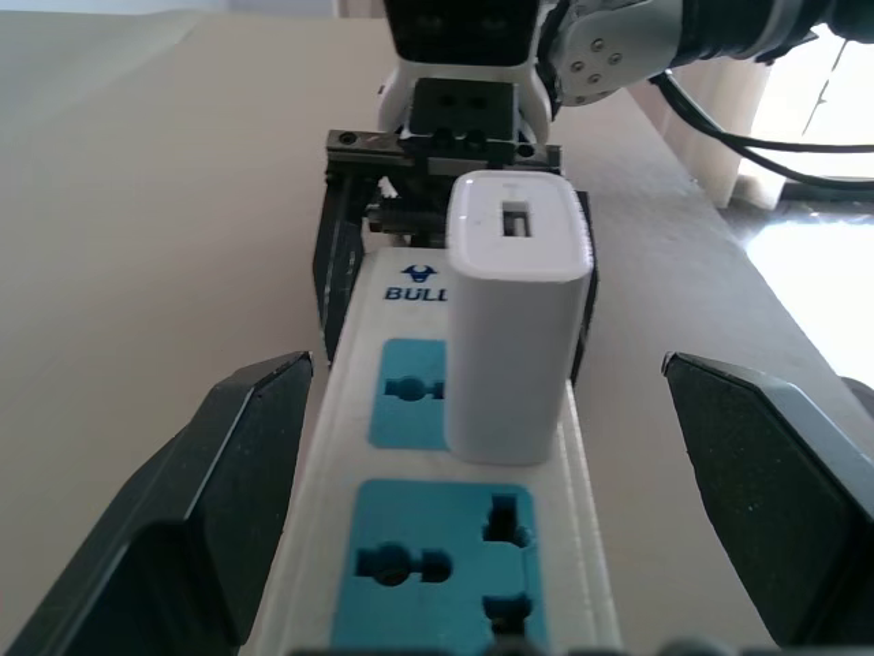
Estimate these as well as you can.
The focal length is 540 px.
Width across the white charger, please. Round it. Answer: 2 centimetres.
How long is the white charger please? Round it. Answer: 6 centimetres.
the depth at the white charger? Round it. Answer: 8 centimetres.
